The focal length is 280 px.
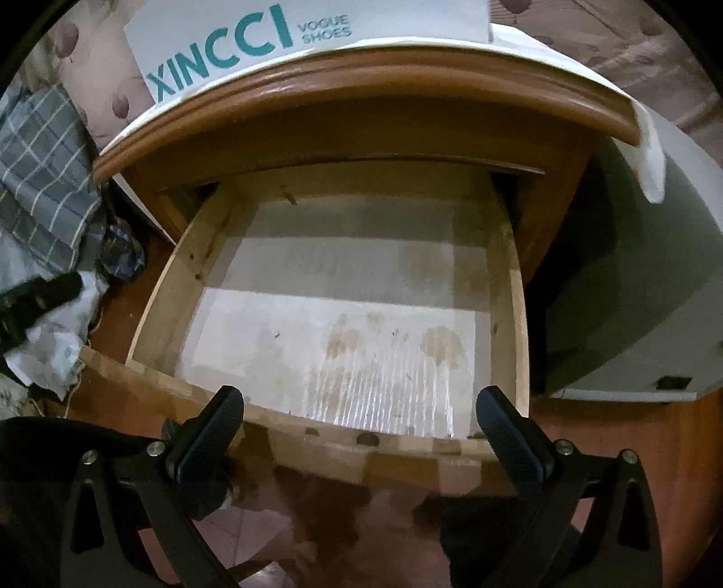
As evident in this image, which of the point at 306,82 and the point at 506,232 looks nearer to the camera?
the point at 306,82

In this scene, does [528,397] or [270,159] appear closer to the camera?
[528,397]

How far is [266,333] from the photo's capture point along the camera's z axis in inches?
11.07

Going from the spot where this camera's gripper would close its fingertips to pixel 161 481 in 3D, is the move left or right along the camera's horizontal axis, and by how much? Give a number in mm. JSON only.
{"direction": "left", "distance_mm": 54}

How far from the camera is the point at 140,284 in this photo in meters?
0.757

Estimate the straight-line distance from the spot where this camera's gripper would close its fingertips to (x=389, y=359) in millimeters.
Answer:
122

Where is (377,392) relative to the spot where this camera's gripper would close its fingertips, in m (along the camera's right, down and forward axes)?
(0.015, 0.038, 0.106)

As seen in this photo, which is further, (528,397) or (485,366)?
(485,366)

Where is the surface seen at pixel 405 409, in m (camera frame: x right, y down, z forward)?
(0.038, 0.087, 0.224)

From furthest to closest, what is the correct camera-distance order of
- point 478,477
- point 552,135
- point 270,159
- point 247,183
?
point 247,183
point 270,159
point 552,135
point 478,477

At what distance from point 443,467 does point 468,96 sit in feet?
0.536

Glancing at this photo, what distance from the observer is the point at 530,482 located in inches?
2.29

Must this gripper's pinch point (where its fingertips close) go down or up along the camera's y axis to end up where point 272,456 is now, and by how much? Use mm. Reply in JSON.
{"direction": "down", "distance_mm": 28}

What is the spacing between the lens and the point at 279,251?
33.2cm

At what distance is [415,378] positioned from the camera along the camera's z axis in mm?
235

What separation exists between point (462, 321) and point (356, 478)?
0.193 metres

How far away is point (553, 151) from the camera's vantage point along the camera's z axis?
5.10 inches

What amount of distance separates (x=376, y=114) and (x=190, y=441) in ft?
0.621

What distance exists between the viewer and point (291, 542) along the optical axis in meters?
0.349

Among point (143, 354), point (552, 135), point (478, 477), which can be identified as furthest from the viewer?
point (143, 354)

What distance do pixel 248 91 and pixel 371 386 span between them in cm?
24.1

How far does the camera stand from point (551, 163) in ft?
0.454

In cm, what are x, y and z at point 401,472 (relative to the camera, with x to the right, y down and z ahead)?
(1.6, 6.4, 9.4)

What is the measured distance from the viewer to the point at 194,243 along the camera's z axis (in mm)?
299

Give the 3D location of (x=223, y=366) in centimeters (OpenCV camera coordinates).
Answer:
(-14.7, 6.4, 27.0)

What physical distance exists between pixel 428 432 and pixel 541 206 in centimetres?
20.6

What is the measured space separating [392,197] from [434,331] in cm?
18.5
